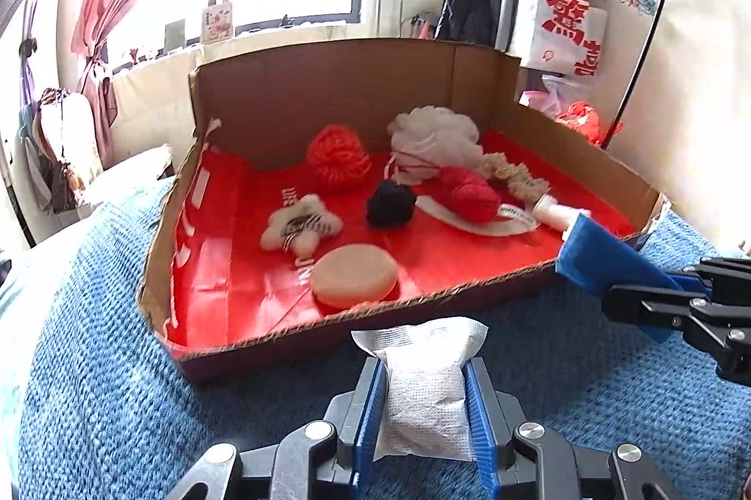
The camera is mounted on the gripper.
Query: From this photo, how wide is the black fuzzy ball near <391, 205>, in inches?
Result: 1.4 in
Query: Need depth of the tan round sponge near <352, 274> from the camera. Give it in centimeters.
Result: 19.7 cm
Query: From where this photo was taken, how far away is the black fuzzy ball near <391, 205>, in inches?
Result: 9.1 in
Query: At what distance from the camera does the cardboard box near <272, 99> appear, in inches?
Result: 10.6 in
